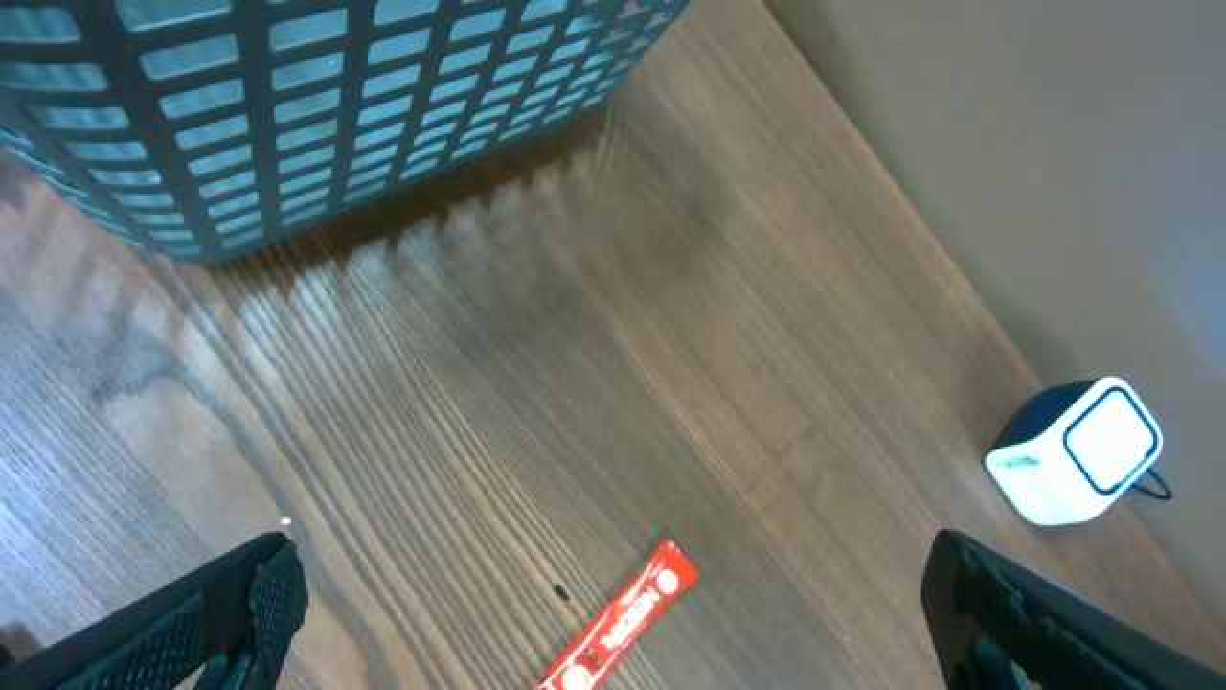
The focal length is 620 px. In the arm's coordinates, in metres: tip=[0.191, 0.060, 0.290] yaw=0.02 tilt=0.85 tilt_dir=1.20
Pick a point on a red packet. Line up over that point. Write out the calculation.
Red packet: pixel (594, 654)
Spot straight below the gripper: (403, 547)
Gap right in the image ≈ 0.121 m
Gap up in the image ≈ -0.062 m
Image right, in the arm's axes = (cos(yaw), sin(yaw)) = (cos(0.02), sin(0.02)) = (1.000, 0.020)
Image up, in the arm's axes = (-sin(yaw), cos(yaw)) = (-0.020, 1.000)
Move = gap right × image right + gap up × image up = 0.121 × (1.000, 0.020) + (-0.062) × (-0.020, 1.000) = (0.122, -0.060) m
New position = tip + move = (0.191, 0.060) + (0.122, -0.060) = (0.313, 0.000) m
Distance to move = √(0.122² + (-0.060)²) = 0.136 m
Lined up before the move (within 0.02 m)? 0.136 ≥ 0.02, so no
